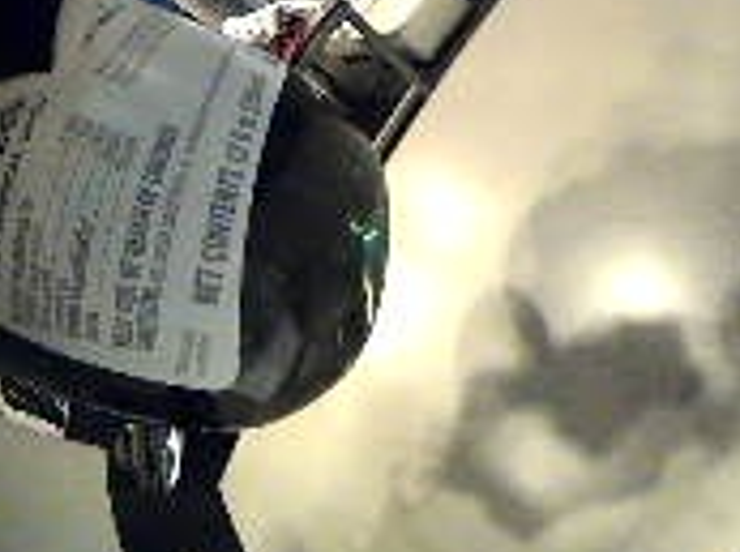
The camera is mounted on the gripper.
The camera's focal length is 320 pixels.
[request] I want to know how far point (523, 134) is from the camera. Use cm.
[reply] 18.6 cm
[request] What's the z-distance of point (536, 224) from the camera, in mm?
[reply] 165 mm
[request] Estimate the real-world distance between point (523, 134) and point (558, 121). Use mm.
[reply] 25 mm
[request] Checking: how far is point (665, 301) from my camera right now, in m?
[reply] 0.105 m
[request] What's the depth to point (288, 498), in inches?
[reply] 10.0 in
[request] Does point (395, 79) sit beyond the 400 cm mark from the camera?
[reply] nope
